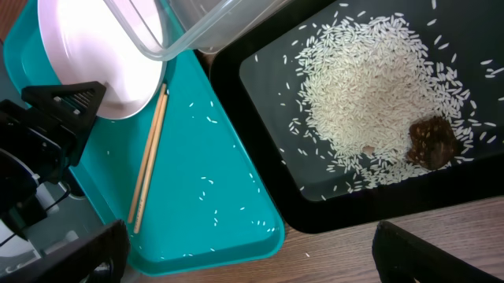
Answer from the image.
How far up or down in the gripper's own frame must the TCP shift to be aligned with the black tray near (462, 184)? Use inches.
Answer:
down: 1.9
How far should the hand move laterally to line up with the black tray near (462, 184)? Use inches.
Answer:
right: 6.9
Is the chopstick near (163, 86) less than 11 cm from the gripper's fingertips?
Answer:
No
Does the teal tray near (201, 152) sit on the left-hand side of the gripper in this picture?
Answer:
Yes
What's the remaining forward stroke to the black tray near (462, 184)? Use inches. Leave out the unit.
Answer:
4.1
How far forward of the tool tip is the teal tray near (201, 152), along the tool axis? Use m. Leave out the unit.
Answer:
0.198
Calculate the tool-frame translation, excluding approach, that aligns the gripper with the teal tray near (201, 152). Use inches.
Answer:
left: 2.3 / down: 2.7
